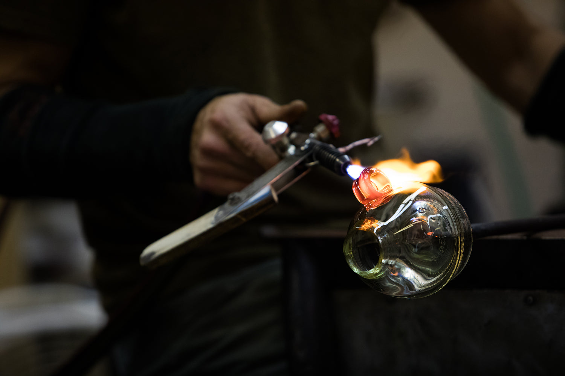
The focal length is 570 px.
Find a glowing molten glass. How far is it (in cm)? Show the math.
Position in the image: (406, 230)
Edges: (391, 161), (420, 296)
Size in pixels = √((420 - 391)² + (296 - 161)²) = 138 px
Physical size ≈ 12.4 cm
Depth = focal length · physical size / size in pixels = 570 · 12.4 / 138 = 51.2 cm
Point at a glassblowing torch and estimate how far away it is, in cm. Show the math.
Position in the image: (262, 187)
Edges: (142, 264), (377, 137)
Size in pixels = √((377 - 142)² + (264 - 137)²) = 267 px
Physical size ≈ 28.3 cm
Depth = focal length · physical size / size in pixels = 570 · 28.3 / 267 = 60.4 cm
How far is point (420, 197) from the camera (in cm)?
51.2
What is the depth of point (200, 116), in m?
0.715
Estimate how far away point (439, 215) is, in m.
0.512
